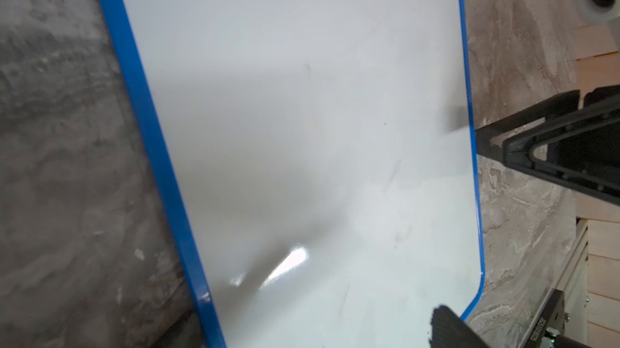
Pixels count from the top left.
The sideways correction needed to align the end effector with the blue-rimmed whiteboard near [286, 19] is 1.2 centimetres to the left.
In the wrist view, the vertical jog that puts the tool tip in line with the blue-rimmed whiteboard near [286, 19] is 8.6 centimetres up.
